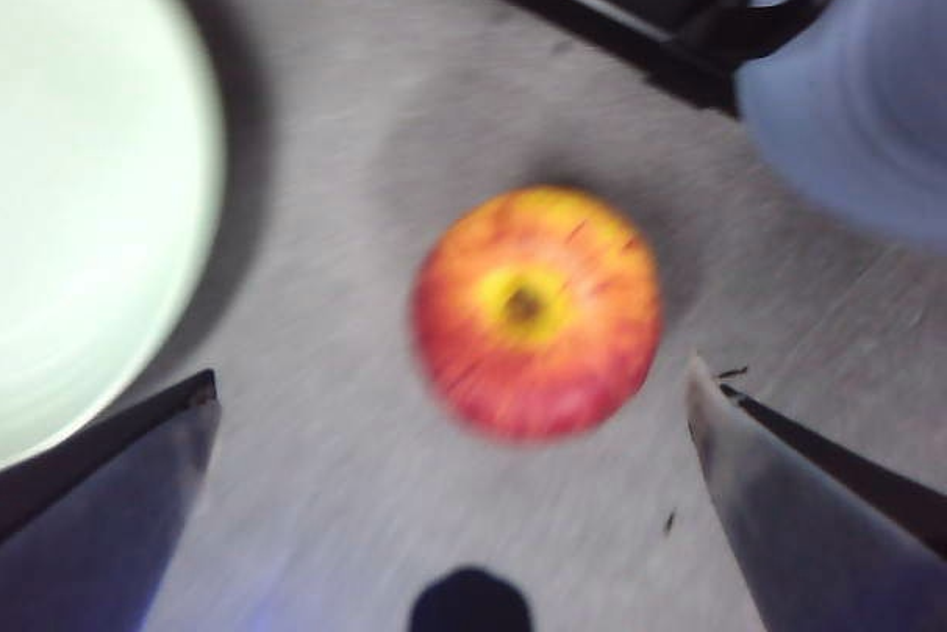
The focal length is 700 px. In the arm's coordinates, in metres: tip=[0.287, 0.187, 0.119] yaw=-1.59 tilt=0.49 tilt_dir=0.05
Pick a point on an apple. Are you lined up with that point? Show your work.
Apple: pixel (538, 315)
Where the gripper would land: (464, 375)
Offset right in the image ~ 0.019 m
Offset up in the image ~ 0.016 m
Image right, in the arm's axes = (cos(yaw), sin(yaw)) = (cos(-1.59), sin(-1.59)) = (-0.019, -1.000)
Image up, in the arm's axes = (-sin(yaw), cos(yaw)) = (1.000, -0.019)
Move = offset right * image right + offset up * image up = 0.019 * (-0.019, -1.000) + 0.016 * (1.000, -0.019) = (0.016, -0.019) m
Target = tip + move = (0.287, 0.187) + (0.016, -0.019) = (0.303, 0.168) m
Length of the move = sqrt(0.016**2 + (-0.019)**2) = 0.025 m
Lined up (within 0.02 m)? 0.025 >= 0.02, so no
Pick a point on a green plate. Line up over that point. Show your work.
Green plate: pixel (88, 150)
Where the gripper would land: (464, 375)
Offset right in the image ~ -0.134 m
Offset up in the image ~ 0.074 m
Image right, in the arm's axes = (cos(yaw), sin(yaw)) = (cos(-1.59), sin(-1.59)) = (-0.019, -1.000)
Image up, in the arm's axes = (-sin(yaw), cos(yaw)) = (1.000, -0.019)
Move = offset right * image right + offset up * image up = -0.134 * (-0.019, -1.000) + 0.074 * (1.000, -0.019) = (0.077, 0.133) m
Target = tip + move = (0.287, 0.187) + (0.077, 0.133) = (0.364, 0.320) m
Length of the move = sqrt(0.077**2 + 0.133**2) = 0.154 m
Lined up already (within 0.02 m)? 0.154 >= 0.02, so no
